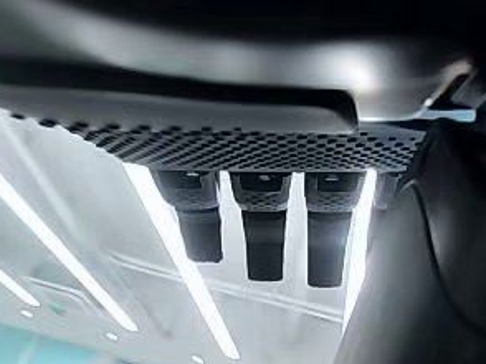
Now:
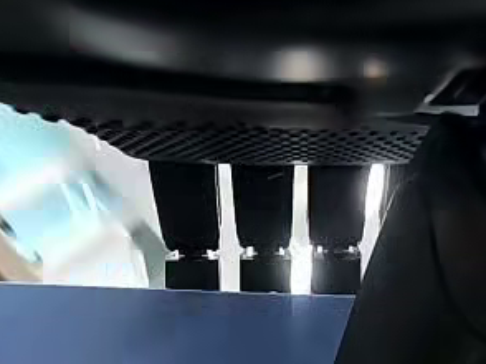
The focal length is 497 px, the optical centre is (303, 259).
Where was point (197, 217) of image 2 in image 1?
moved
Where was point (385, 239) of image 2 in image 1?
on the gripper
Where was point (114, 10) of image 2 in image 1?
on the gripper
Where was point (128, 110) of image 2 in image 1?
on the gripper
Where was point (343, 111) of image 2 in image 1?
on the gripper
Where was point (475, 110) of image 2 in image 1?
on the gripper
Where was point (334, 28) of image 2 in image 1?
on the gripper
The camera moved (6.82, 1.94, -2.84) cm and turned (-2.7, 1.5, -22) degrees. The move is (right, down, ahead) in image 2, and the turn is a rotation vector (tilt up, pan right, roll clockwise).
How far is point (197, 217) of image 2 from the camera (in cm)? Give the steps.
In image 1: it moved, so can't triangulate
Depth ≈ 13.5 cm
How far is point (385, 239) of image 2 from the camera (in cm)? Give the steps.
In image 1: it moves with the camera, so can't triangulate
Depth ≈ 6.3 cm
